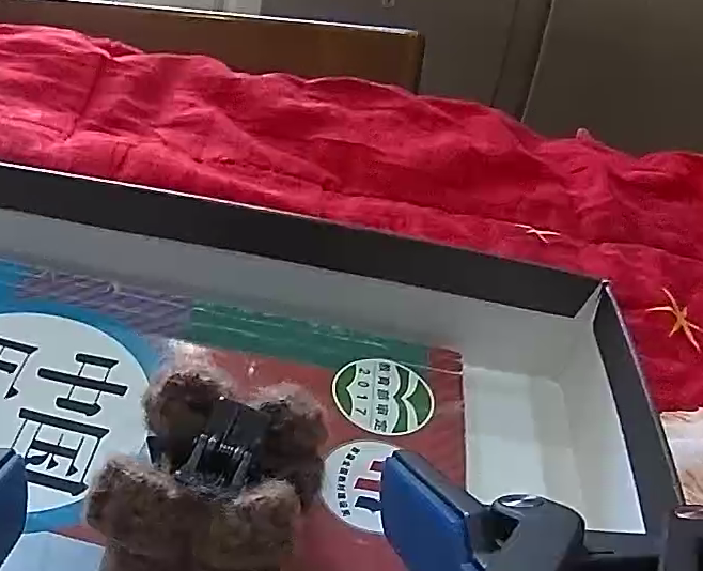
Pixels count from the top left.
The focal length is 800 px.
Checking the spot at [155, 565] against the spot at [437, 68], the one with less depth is the spot at [155, 565].
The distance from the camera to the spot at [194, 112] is 36 centimetres.
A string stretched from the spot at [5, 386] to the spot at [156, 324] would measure 5 centimetres.
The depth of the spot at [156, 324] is 23 centimetres.
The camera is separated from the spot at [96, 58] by 38 centimetres.
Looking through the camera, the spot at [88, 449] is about 19 centimetres away.
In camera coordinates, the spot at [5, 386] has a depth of 20 centimetres.
